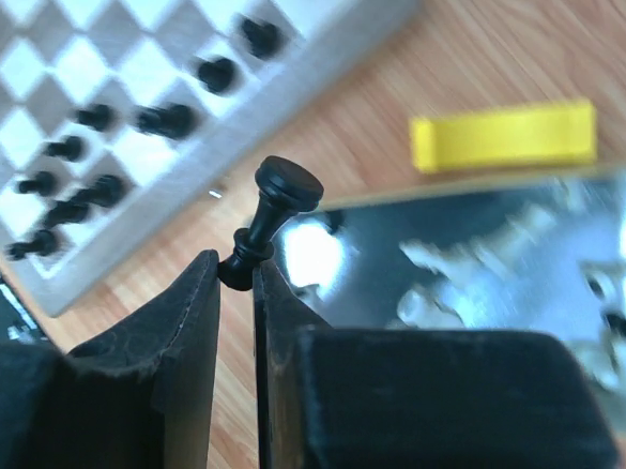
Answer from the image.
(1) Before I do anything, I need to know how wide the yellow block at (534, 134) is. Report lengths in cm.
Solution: 2.7 centimeters
